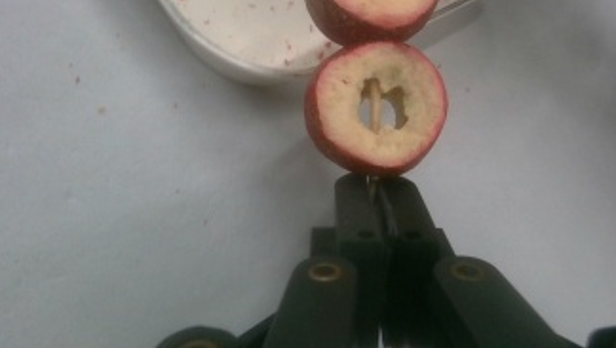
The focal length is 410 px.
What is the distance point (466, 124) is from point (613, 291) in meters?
0.099

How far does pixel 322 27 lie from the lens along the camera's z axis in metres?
0.090

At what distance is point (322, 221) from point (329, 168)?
0.68 inches

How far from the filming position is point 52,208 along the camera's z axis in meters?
0.096

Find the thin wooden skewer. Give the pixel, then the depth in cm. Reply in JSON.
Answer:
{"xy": [373, 109], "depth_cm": 8.8}

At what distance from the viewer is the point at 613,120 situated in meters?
0.210

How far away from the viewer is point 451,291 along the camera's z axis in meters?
0.063

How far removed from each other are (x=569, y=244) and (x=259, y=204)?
13.5cm

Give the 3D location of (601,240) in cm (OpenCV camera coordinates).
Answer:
(13.2, 3.0, 17.6)

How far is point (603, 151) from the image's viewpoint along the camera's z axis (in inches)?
7.76

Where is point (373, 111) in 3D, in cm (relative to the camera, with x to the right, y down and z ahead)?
(1.4, -1.3, 8.8)

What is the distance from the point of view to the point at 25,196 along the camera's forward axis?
0.309 ft

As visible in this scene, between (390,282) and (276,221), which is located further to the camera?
(276,221)

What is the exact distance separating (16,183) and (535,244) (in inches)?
6.63

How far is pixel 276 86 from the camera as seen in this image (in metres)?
0.129

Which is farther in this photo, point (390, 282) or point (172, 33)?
point (172, 33)

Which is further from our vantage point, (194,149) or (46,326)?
(194,149)

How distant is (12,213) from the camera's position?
92mm
